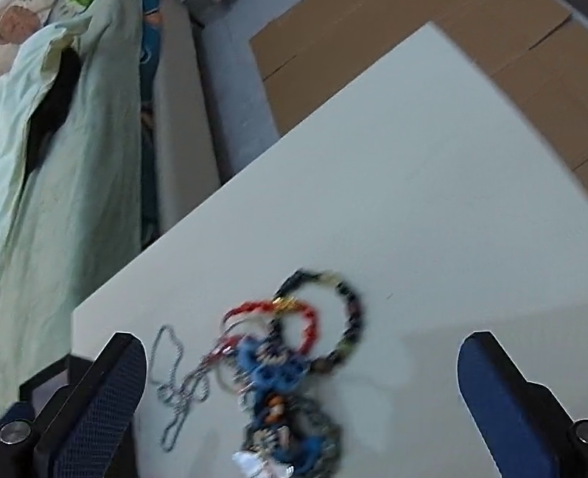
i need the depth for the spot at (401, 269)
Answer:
Roughly 23 centimeters.
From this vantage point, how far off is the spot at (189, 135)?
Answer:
93 centimeters from the camera.
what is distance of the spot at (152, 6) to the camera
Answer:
116 centimeters or so.
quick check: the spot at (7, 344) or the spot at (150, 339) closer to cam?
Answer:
The spot at (150, 339) sits closer.
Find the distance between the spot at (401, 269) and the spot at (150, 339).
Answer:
21 centimeters or so.
